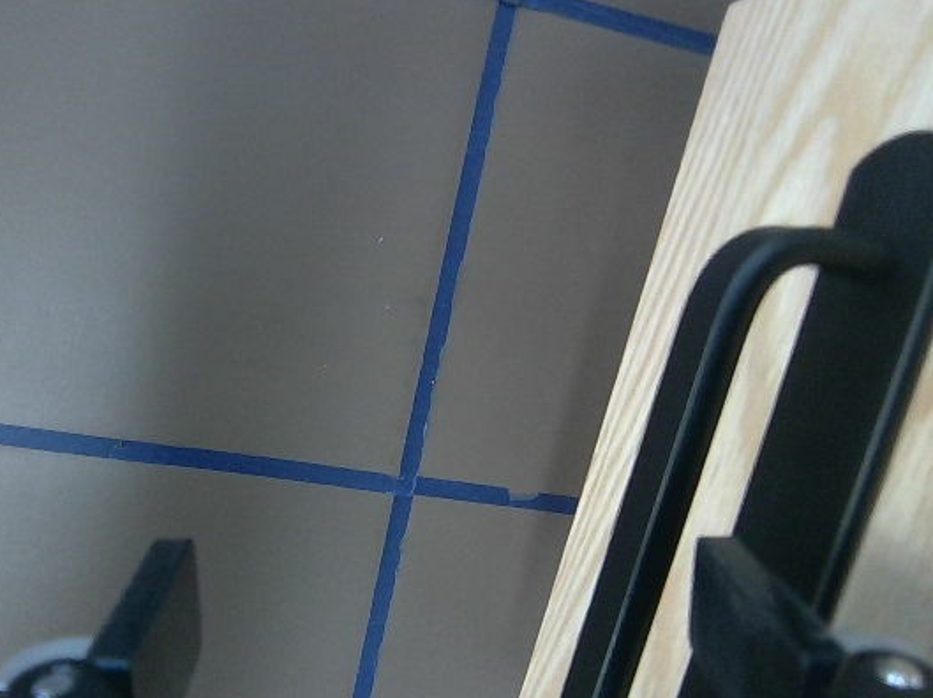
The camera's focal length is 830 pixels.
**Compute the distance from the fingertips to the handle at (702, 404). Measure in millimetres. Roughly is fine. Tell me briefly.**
The handle at (702, 404) lies roughly 57 millimeters from the fingertips.

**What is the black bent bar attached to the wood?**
A handle.

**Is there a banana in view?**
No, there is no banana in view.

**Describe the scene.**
A light wooden board or panel with a black handle is on the right, beside a plain grey-brown surface marked with crossing blue lines. Two dark gripper fingers show at the bottom corners of the view.

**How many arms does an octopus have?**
An octopus has eight arms.

